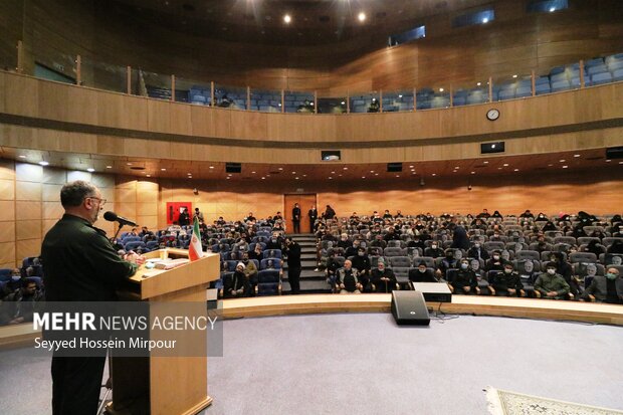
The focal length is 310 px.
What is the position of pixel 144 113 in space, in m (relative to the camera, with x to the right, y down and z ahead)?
(-4.82, -2.72, 9.05)

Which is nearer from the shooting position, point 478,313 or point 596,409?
point 596,409

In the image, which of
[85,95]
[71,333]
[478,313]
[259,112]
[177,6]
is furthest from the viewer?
[177,6]

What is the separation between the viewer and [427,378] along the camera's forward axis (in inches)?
92.0

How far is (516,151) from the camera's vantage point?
9.93 m

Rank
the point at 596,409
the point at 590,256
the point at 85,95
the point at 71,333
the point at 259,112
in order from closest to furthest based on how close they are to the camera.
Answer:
the point at 71,333 < the point at 596,409 < the point at 590,256 < the point at 85,95 < the point at 259,112

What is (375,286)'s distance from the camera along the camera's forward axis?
5918mm

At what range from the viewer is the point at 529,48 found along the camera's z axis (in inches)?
483

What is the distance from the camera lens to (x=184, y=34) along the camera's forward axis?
14289mm

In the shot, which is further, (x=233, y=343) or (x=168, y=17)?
(x=168, y=17)

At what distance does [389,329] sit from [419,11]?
1488cm

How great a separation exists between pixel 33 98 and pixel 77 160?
214 centimetres

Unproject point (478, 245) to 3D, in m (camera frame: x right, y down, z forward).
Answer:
(3.80, 0.87, 7.15)

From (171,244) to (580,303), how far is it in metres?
8.83

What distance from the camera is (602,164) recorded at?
454 inches

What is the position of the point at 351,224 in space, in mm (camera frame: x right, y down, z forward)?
(1428, 614, 11312)

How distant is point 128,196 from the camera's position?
12461 mm

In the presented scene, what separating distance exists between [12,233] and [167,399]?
34.3ft

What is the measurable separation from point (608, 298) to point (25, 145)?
12094mm

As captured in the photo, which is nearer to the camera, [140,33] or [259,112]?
[259,112]

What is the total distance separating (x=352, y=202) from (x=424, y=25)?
8.46 metres

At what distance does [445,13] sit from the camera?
1349 centimetres

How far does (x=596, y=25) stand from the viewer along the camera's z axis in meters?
11.6
